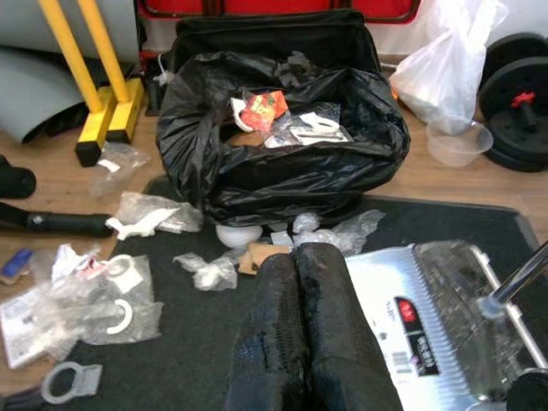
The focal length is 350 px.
> What depth does the camera see the point at (490, 363) at?
a. 27.3in
b. 41.4in
c. 18.0in
d. 62.8in
c
> What depth does the camera see the point at (344, 174) at?
a. 13.4in
b. 27.3in
c. 55.7in
b
> What depth does the camera see the point at (464, 268) at?
a. 21.0in
b. 13.0in
a
> What depth does the camera see the point at (516, 108) at?
a. 38.6in
b. 23.0in
a
